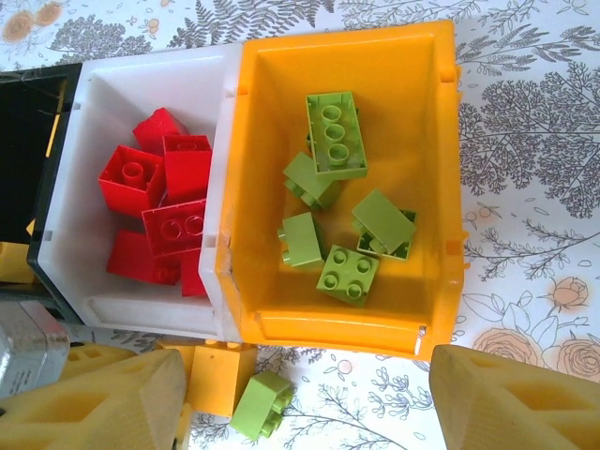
Query: If the arm's fingers were set just wide enough for the orange-yellow bin at pixel (x=398, y=70), would they be too wide for the long light green lego at pixel (x=378, y=217)?
1: no
2: yes
Result: 2
Query: A puck slides from the orange-yellow bin at pixel (x=398, y=70) horizontally toward the left border of the image. Will it go over the image's central vertical line?
1: yes
2: no
Result: 1
Query: With y growing downward, would a filter keeping objects whose y is greater than the y of the long light green lego at pixel (x=378, y=217) keep the green brick at pixel (x=334, y=140)?
1: yes
2: no
Result: 2
Query: Pushing the orange-yellow bin at pixel (x=398, y=70) leftward: does that bring it nearer the image centre?
1: yes
2: no
Result: 1
Query: If the arm's fingers were set just wide enough for the long light green lego at pixel (x=378, y=217), would they be too narrow for the orange-yellow bin at pixel (x=398, y=70)?
1: no
2: yes
Result: 2
